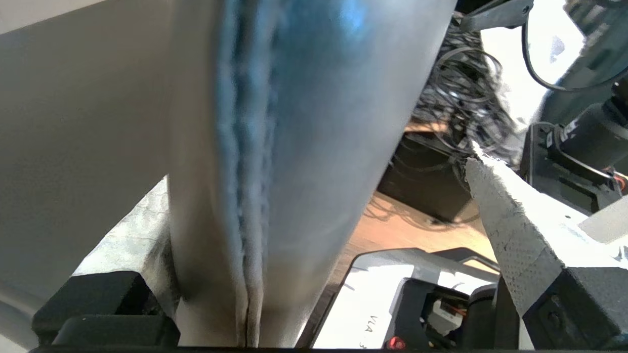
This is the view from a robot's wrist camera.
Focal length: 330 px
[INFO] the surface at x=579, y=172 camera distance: 48.0 cm
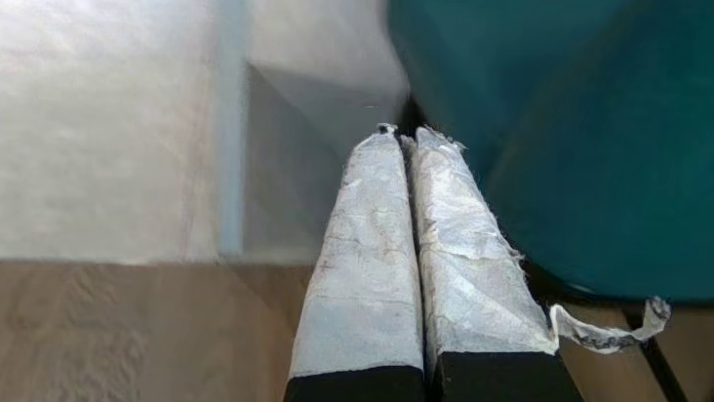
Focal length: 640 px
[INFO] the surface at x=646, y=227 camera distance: 35.0 cm
